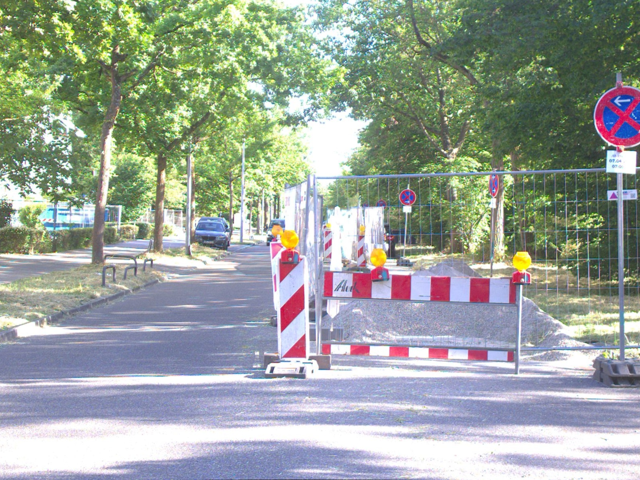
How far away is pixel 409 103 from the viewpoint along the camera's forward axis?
59123 mm

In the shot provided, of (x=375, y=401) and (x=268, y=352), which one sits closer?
(x=375, y=401)

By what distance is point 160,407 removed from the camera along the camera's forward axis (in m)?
11.5

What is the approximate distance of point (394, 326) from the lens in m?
18.7

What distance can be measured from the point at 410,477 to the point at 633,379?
5.31 m

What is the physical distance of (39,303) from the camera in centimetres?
2260

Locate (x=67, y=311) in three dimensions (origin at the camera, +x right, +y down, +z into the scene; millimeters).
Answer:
(-4057, 1144, 21965)

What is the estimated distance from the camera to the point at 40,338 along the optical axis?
18.7 metres

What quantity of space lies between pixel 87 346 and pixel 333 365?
4612 millimetres

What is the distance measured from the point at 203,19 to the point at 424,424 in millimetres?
25829

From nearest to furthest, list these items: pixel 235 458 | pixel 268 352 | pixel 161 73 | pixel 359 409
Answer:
pixel 235 458 → pixel 359 409 → pixel 268 352 → pixel 161 73

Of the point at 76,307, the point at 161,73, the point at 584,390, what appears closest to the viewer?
the point at 584,390

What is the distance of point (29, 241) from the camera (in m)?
49.7

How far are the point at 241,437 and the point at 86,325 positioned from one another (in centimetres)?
1169

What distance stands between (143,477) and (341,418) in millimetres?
2761

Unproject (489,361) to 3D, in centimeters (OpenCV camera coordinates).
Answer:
(173, 124, 1404)

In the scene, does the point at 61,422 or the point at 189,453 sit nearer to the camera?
the point at 189,453

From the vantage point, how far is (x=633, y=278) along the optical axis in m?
27.4

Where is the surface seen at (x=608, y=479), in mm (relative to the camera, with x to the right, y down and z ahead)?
(1775, 1467, 8471)

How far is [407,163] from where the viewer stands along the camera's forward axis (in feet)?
219

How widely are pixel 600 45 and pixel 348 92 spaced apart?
30.9 meters

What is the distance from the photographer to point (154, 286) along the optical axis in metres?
32.0

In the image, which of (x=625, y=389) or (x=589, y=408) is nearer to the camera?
(x=589, y=408)
